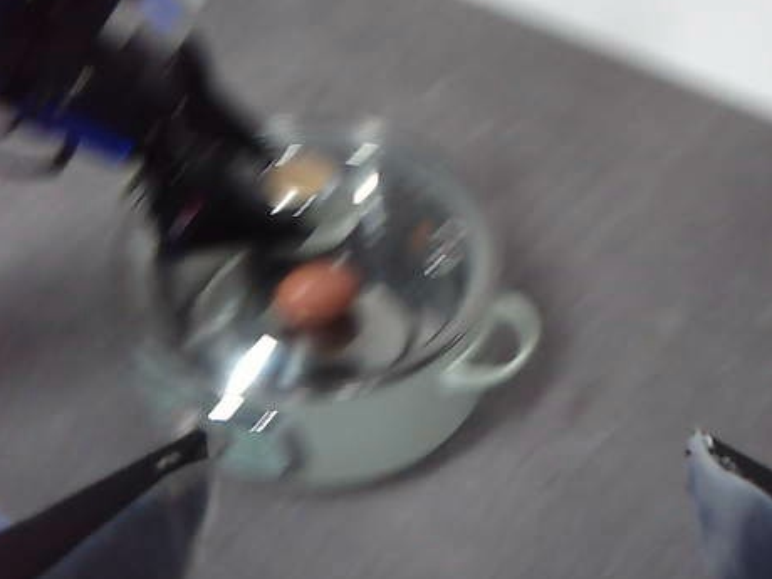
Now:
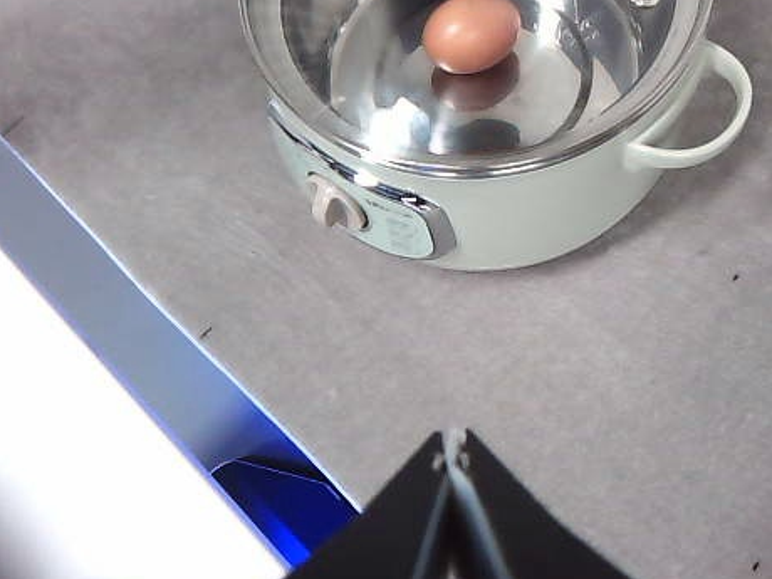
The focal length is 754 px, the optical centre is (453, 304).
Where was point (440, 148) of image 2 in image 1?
[290, 383]
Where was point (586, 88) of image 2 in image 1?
[414, 331]
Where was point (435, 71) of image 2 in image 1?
[284, 324]
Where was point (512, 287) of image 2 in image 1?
[361, 505]
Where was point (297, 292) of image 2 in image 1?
hidden
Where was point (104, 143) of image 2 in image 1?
out of view
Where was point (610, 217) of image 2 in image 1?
[440, 433]
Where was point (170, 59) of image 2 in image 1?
[38, 321]
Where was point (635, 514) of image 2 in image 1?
out of view
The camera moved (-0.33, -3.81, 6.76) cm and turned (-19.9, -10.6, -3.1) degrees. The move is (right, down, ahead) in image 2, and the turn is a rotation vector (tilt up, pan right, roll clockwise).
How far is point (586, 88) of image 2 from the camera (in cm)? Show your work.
Same point in image 1: (414, 331)
Lens distortion: small
Corrected for the turn = (414, 331) rotated by (19.9, 10.6, 3.1) degrees = (563, 61)
Shift in y = 61 − 88 = -27 px
Pixels from centre = 61 − 304 = -243 px
Depth = (focal length × move down − pixels from centre × move ahead) / shift = (754 × (-3.81) − (-243) × 6.76) / (-27) = (-2872.74 − (-1642.68)) / (-27) = -1230.06 / (-27) = 45.6 cm
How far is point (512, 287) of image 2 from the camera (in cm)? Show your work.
Same point in image 1: (361, 505)
Lens distortion: small
Corrected for the turn = (361, 505) rotated by (19.9, 10.6, 3.1) degrees = (500, 236)
Shift in y = 236 − 287 = -51 px
Pixels from centre = 236 − 304 = -68 px
Depth = (focal length × move down − pixels from centre × move ahead) / shift = (754 × (-3.81) − (-68) × 6.76) / (-51) = (-2872.74 − (-459.68)) / (-51) = -2413.06 / (-51) = 47.3 cm
